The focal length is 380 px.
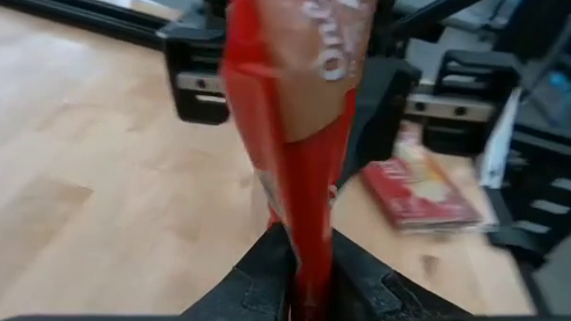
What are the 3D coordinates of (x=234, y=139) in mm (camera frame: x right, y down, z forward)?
(-55, -22, 404)

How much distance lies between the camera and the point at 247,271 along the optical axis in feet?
0.237

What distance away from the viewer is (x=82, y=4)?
0.561m

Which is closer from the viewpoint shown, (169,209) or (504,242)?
(169,209)

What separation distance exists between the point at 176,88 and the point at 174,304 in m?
0.139

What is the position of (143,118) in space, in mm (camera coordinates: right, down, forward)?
(-153, -44, 395)

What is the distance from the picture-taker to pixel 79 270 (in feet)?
0.793

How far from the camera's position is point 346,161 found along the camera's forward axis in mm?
192

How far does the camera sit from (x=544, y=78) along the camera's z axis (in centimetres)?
357.3

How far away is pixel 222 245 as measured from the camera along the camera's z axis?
0.947 ft

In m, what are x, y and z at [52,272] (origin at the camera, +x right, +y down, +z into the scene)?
(-0.154, 0.074, 0.236)

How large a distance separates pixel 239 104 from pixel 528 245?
393mm

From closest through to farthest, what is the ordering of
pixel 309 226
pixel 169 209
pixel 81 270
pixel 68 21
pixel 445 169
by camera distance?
pixel 309 226 < pixel 81 270 < pixel 169 209 < pixel 445 169 < pixel 68 21

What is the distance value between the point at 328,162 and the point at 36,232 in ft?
0.867

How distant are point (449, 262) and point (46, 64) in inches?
19.19

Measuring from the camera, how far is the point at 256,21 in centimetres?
6.7

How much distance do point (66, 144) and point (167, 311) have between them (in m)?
0.197

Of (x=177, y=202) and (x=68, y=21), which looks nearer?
(x=177, y=202)

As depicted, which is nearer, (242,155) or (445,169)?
(242,155)

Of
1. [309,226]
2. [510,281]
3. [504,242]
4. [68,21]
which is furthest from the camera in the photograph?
[68,21]

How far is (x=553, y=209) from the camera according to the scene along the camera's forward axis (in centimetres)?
57.1

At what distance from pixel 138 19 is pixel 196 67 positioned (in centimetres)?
42.0

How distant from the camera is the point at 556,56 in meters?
2.973
